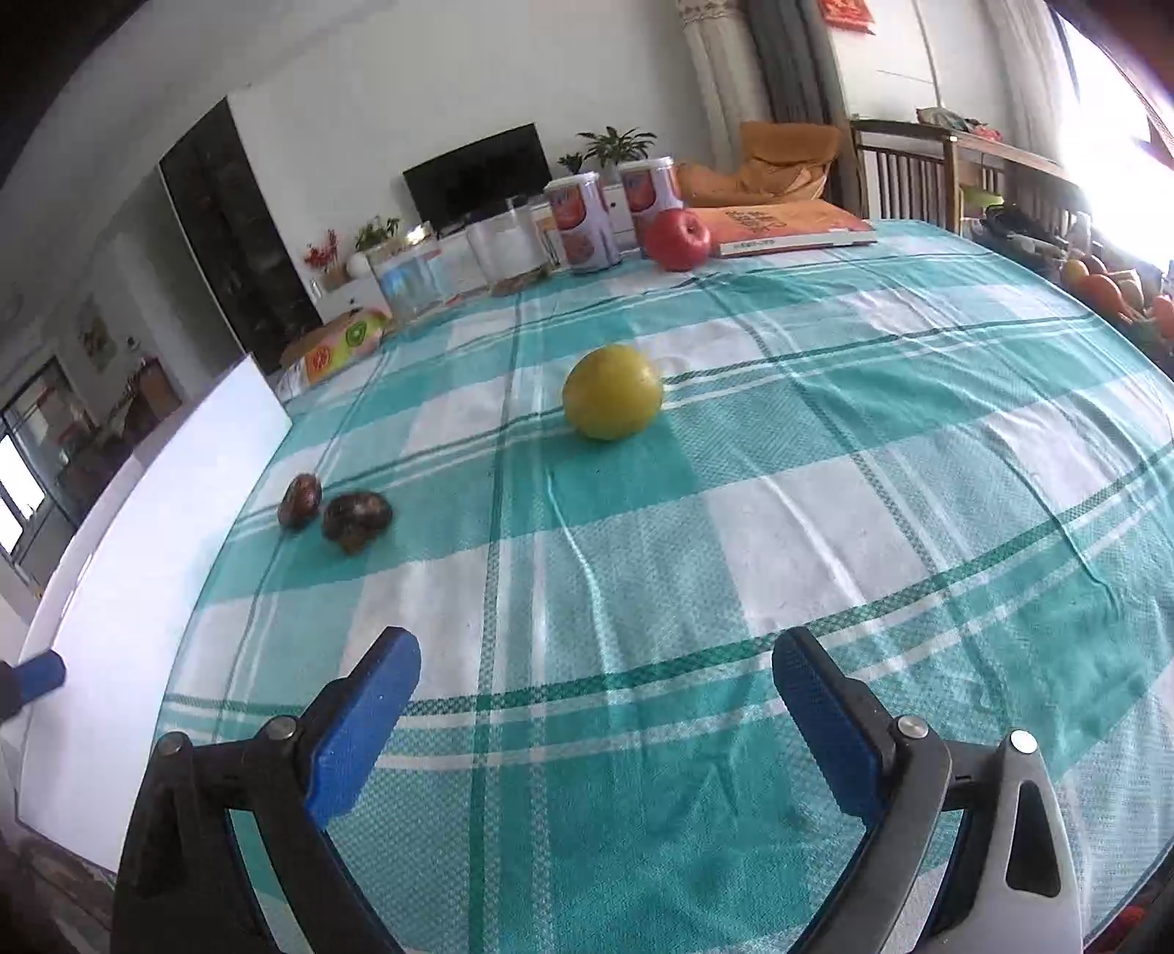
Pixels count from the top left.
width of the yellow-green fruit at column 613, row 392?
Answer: 1.9 in
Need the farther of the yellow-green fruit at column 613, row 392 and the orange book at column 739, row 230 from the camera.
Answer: the orange book
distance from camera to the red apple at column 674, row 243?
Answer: 15.1 in
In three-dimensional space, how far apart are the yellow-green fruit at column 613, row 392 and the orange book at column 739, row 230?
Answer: 14.0 in
